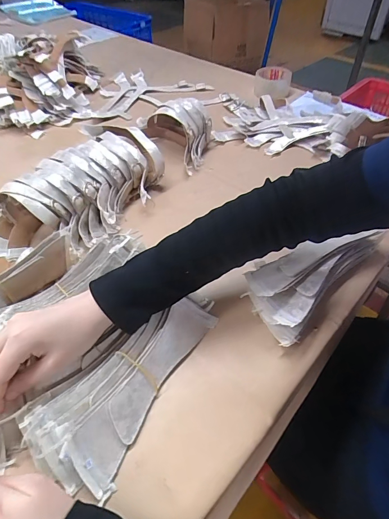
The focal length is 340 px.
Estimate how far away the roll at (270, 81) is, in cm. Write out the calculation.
Endpoints: (254, 83), (290, 83)
Actual size ≈ 9.6 cm
Size in the image = 290 − 254 = 36 px
Distance from the camera = focal length × actual size ÷ size in the image = 340 × 9.6 ÷ 36 = 90.7 cm
